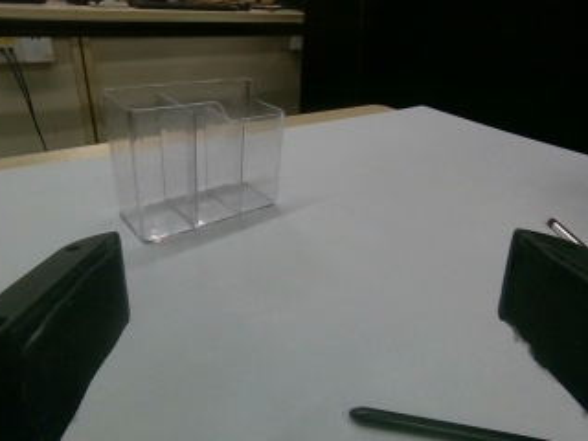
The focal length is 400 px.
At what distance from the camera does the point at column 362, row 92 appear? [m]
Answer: Looks like 1.588 m.
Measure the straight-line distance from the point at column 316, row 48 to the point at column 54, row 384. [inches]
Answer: Roughly 59.7 in in a straight line.
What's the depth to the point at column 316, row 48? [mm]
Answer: Close to 1430 mm.
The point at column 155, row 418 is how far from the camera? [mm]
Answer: Approximately 176 mm.
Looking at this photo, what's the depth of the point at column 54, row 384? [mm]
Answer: Roughly 62 mm.
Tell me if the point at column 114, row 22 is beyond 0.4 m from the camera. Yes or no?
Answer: yes
